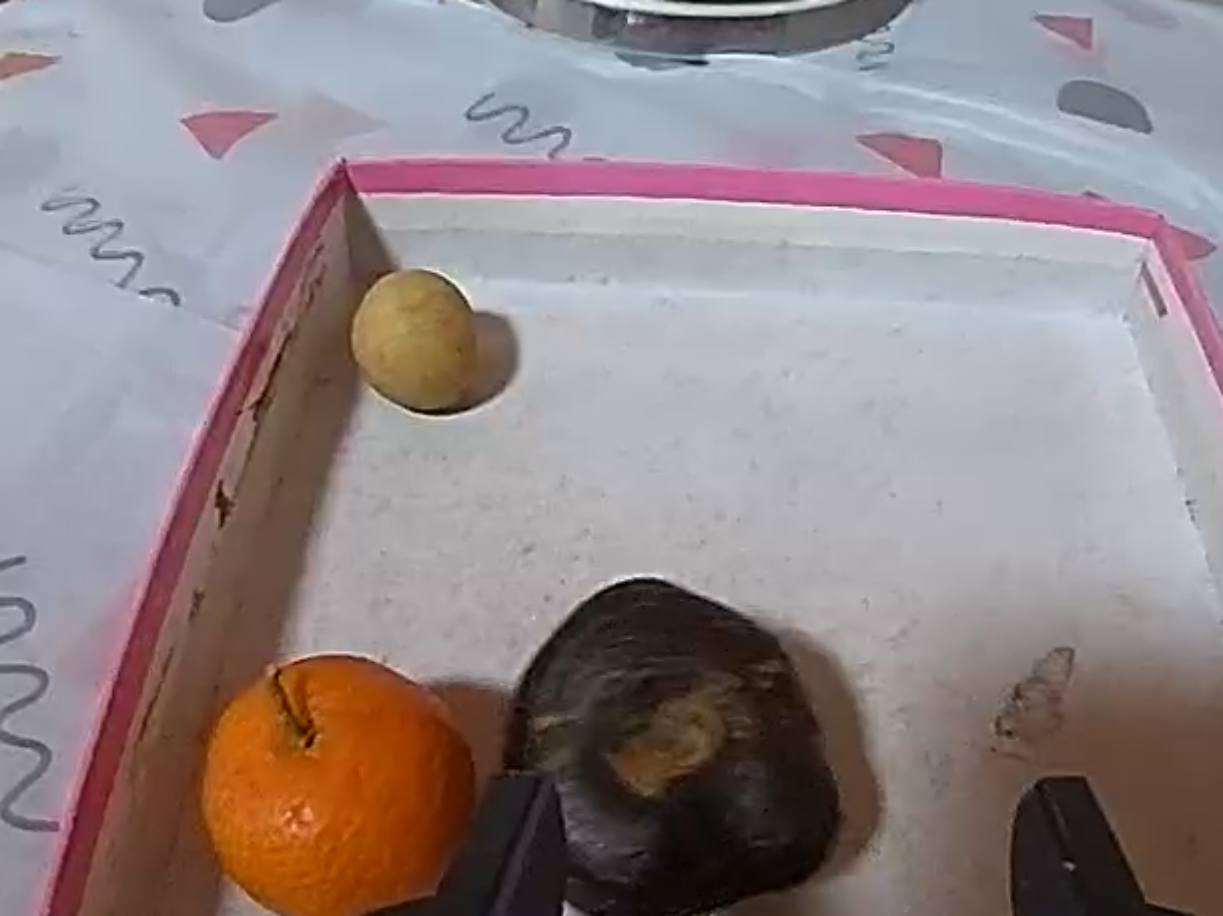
With an aperture of 4 cm, is the gripper too narrow for the small tan fruit located at [418, 341]?
no
Which direction, right or left, would a robot push the small tan fruit located at [418, 341] to get it to the dark fruit located at [664, 712]?
right
Measured from the dark fruit located at [664, 712], is the small tan fruit located at [418, 341] up or down in the camera frame?
up
